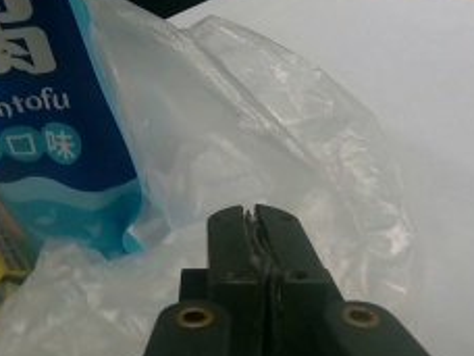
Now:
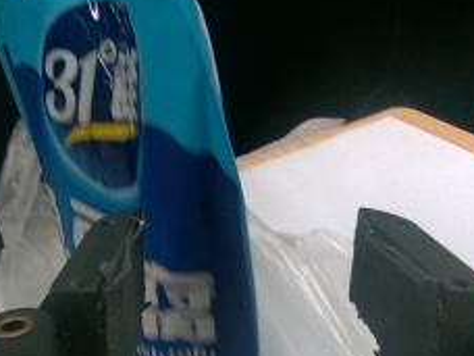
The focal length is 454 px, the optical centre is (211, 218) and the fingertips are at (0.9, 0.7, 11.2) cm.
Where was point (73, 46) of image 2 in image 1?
out of view
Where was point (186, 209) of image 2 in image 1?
out of view
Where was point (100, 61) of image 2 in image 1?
out of view
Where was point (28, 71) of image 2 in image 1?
out of view
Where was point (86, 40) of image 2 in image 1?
out of view
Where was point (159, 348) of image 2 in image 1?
[2, 100]
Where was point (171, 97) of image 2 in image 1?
out of view
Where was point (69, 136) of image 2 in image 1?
out of view
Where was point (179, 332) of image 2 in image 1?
[13, 64]
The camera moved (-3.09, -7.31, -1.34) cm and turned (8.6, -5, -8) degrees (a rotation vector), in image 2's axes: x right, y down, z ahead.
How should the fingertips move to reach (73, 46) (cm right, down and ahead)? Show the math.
Same point in image 1: out of view, so can't triangulate
Estimated depth ≈ 15.6 cm
Right of the camera = (x - centre x) · depth / focal length = (73 - 211) · 15.6 / 454 = -4.7 cm
Down from the camera = (y - centre y) · depth / focal length = (46 - 218) · 15.6 / 454 = -5.9 cm
Offset = (right, down, depth) - fingertips = (-4.7, -5.9, 15.6) - (0.9, 0.7, 11.2) = (-5.6, -6.6, 4.4) cm
Would closing now pinch that exact spot? no
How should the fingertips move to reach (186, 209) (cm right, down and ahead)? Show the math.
Same point in image 1: out of view, so can't triangulate
Estimated depth ≈ 14.1 cm
Right of the camera = (x - centre x) · depth / focal length = (186 - 211) · 14.1 / 454 = -0.8 cm
Down from the camera = (y - centre y) · depth / focal length = (209 - 218) · 14.1 / 454 = -0.3 cm
Offset = (right, down, depth) - fingertips = (-0.8, -0.3, 14.1) - (0.9, 0.7, 11.2) = (-1.7, -1.0, 2.9) cm
Would closing now pinch that exact spot? no
